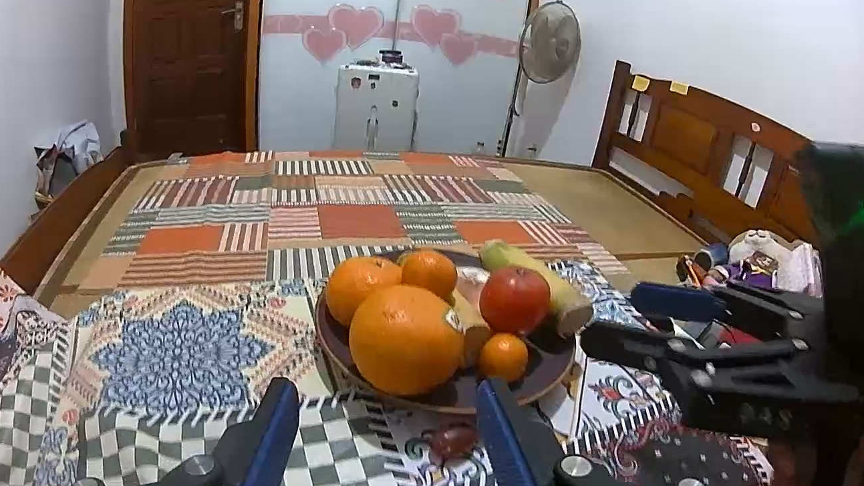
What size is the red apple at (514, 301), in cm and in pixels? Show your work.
True span ≈ 4.4 cm
Endpoints: (511, 333), (519, 267)
Span in pixels = √((519 − 511)² + (333 − 267)²) = 66 px
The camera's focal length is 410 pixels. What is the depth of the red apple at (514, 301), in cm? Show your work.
Distance from the camera = focal length × true span ÷ span in pixels = 410 × 4.4 ÷ 66 = 27.3 cm
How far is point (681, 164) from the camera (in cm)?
120.9
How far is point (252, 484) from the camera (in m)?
0.072
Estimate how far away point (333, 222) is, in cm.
89.6
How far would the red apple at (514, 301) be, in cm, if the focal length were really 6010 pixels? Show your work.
Distance from the camera = focal length × true span ÷ span in pixels = 6010 × 4.4 ÷ 66 = 400.7 cm
